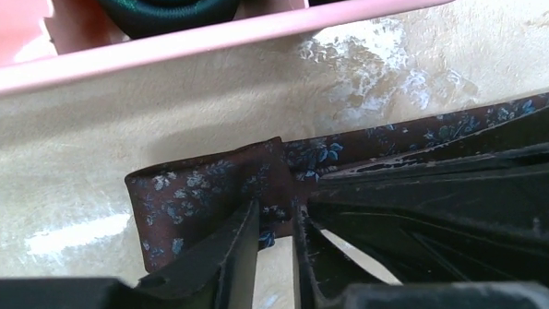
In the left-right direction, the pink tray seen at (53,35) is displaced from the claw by 4 cm left.
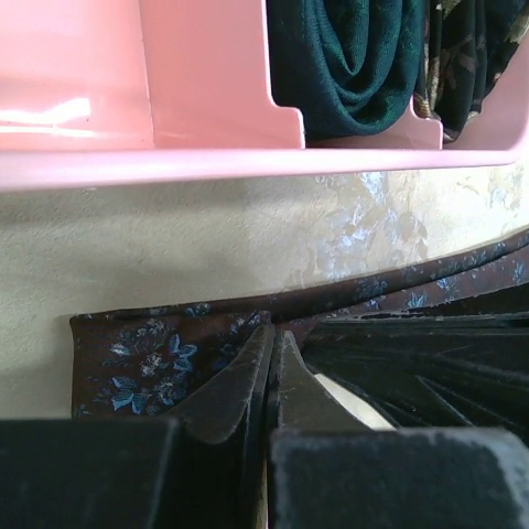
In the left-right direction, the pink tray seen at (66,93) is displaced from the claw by 6 cm left.
